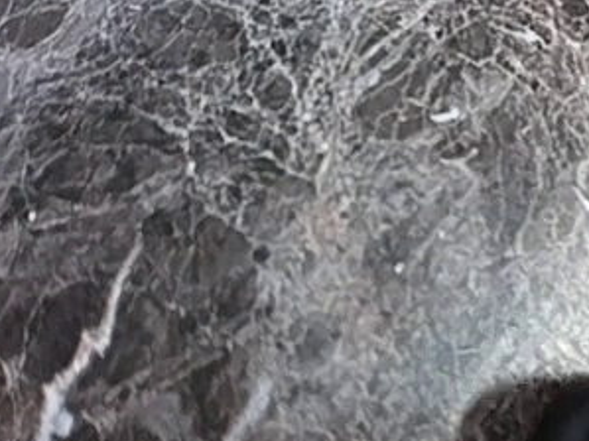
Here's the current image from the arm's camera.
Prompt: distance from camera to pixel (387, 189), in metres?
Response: Roughly 0.137 m.

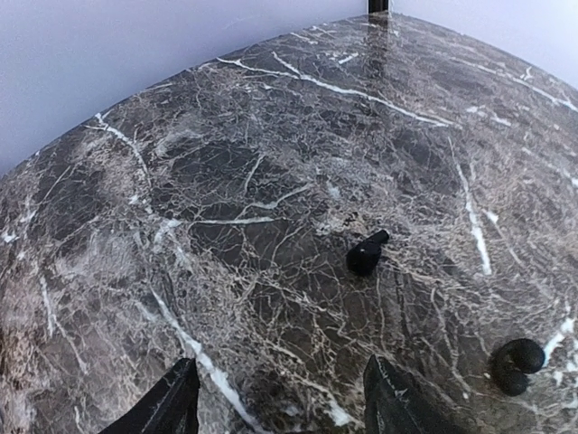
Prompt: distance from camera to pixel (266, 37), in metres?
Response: Roughly 0.421 m.

